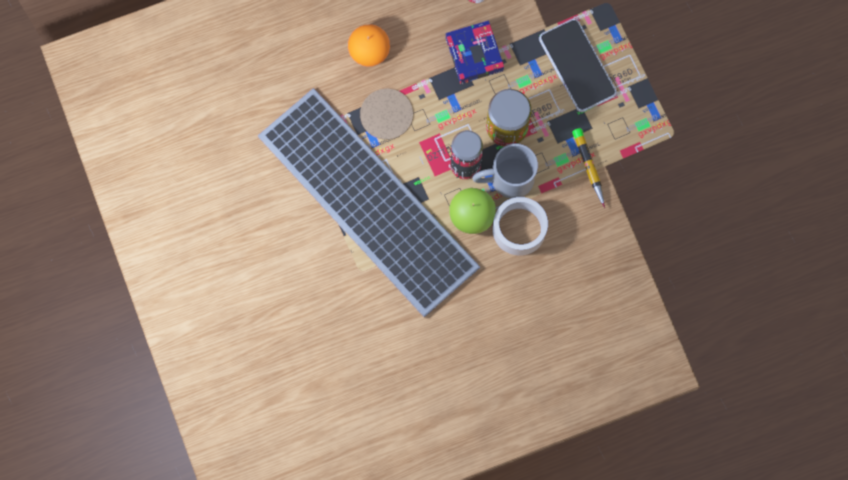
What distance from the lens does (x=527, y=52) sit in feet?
10.920

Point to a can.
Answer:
(508,117)

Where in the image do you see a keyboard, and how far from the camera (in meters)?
[369,202], 3.252 meters

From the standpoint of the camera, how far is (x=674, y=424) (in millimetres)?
3968

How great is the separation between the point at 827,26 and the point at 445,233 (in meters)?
1.346

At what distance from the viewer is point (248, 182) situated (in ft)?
10.742

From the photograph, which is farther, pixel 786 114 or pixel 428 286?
pixel 786 114

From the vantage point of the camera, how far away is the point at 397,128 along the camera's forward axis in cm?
329.2

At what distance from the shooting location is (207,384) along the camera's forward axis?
3.194m

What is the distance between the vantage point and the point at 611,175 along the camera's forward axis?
409.0 centimetres

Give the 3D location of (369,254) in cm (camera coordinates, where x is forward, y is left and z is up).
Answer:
(323.1, 9.4, -2.5)

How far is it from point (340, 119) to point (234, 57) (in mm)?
224

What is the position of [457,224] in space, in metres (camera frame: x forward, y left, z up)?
(3.206, -0.057, 0.026)

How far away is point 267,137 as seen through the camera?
3275 millimetres

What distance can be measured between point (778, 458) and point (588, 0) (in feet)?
3.569

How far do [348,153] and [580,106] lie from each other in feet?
1.365

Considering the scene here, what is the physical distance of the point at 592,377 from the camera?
10.493 ft

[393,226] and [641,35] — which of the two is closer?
[393,226]
